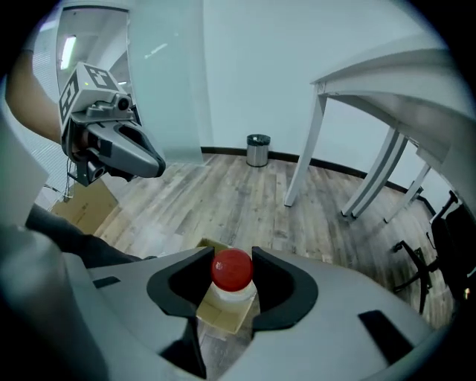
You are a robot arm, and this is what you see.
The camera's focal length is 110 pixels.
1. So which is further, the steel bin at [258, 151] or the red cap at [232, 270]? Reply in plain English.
As for the steel bin at [258, 151] and the red cap at [232, 270], the farther away is the steel bin.
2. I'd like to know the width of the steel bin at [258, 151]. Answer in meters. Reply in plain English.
The real-world width of the steel bin at [258, 151] is close to 0.217 meters.
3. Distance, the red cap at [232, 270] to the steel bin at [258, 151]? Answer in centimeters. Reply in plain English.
Measured in 3D, the distance from the red cap at [232, 270] to the steel bin at [258, 151] is 109.9 centimeters.
